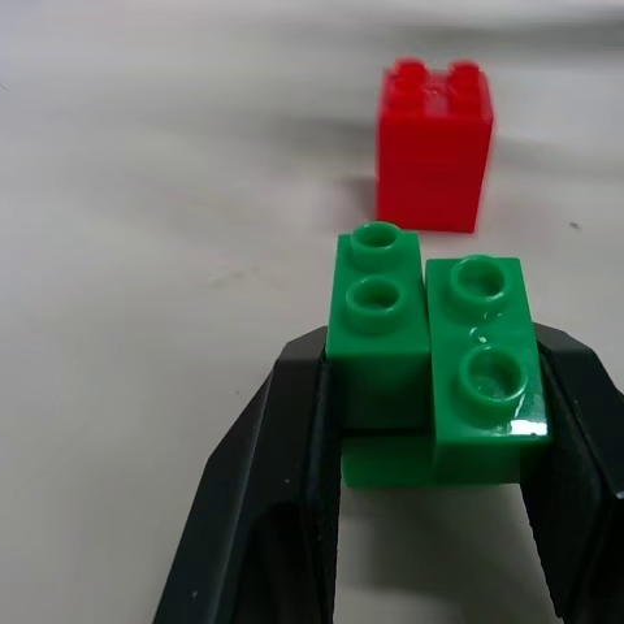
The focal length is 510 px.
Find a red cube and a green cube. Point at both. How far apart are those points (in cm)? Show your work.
Red cube: pixel (432, 144), depth ≈ 14.5 cm
Green cube: pixel (438, 352), depth ≈ 7.7 cm
Offset across the image ≈ 5.4 cm
Depth offset = 14.5 - 7.7 = 6.8 cm
Distance = sqrt(offset across the image^2 + depth offset^2) = sqrt(5.4^2 + 6.8^2) = 8.7 cm
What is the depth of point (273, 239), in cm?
15.9
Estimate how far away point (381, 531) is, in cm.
9.0
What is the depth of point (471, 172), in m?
0.150
